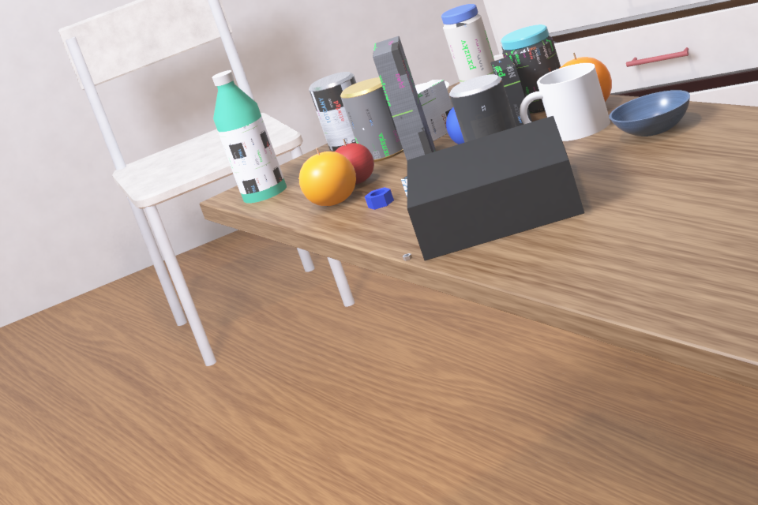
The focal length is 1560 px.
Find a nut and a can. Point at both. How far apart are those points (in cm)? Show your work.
Nut: pixel (379, 198), depth ≈ 211.2 cm
Can: pixel (482, 106), depth ≈ 209.8 cm
Offset across the image ≈ 18.4 cm
Depth offset = 211.2 - 209.8 = 1.4 cm
Total distance = sqrt(offset across the image^2 + depth offset^2) = sqrt(18.4^2 + 1.4^2) = 18.5 cm
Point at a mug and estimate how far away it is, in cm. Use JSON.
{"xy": [572, 101], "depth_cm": 210.4}
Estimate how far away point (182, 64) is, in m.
4.732
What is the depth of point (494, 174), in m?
1.852
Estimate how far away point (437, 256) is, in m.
1.860
